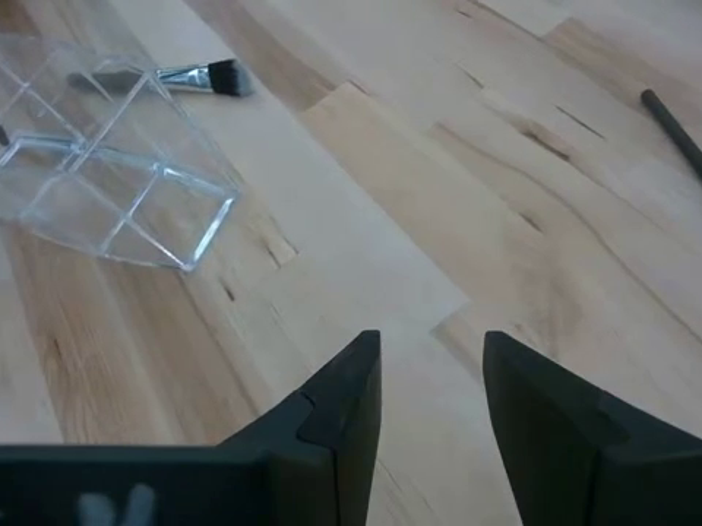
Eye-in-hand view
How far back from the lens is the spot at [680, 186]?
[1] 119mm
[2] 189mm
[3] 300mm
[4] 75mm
[2] 189mm
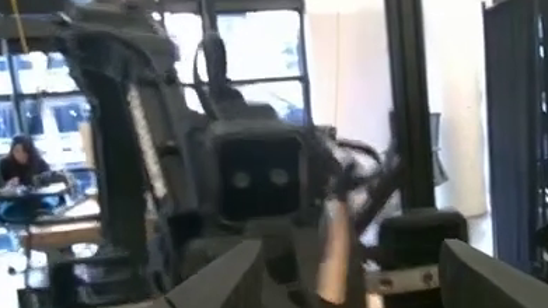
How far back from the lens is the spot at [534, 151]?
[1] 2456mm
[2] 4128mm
[1] 2456mm
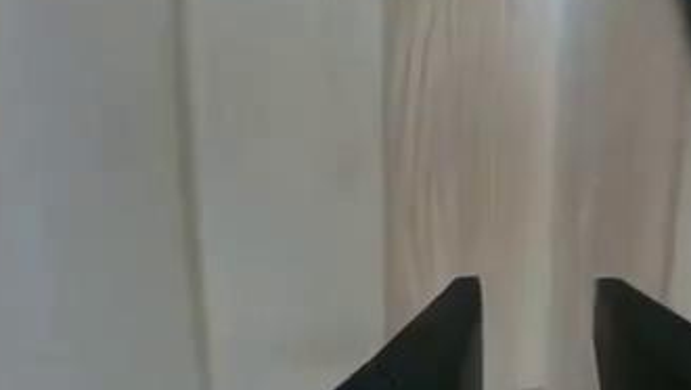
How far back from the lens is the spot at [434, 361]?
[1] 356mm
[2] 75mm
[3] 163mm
[2] 75mm
